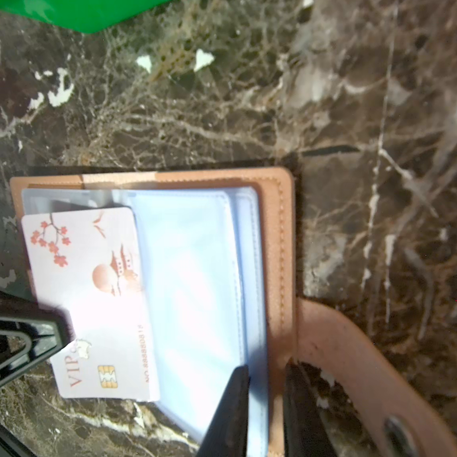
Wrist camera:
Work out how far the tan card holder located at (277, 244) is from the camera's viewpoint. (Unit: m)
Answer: 0.088 metres.
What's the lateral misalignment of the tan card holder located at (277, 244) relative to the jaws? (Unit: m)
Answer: Right: 0.006 metres.
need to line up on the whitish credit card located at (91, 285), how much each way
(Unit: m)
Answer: Left: 0.076 metres, up: 0.012 metres.
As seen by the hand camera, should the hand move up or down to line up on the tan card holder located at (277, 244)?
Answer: Up.
